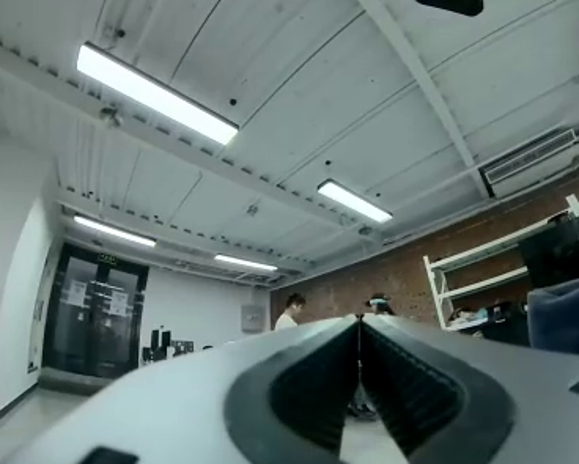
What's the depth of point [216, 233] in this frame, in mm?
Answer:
4234 mm
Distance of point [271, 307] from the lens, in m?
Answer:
5.904 m
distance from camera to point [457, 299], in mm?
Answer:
2881 mm
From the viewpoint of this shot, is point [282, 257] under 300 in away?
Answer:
Yes
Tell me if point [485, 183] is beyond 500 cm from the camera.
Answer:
No
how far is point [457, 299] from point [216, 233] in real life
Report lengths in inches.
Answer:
157.5 in
